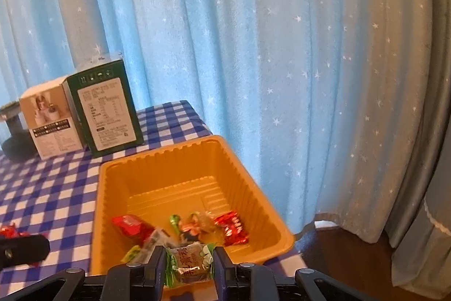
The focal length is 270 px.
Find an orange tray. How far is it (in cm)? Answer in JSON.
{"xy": [184, 178], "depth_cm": 47.9}
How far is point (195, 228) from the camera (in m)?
0.361
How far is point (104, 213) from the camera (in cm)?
35.6
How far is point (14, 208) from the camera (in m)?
0.501
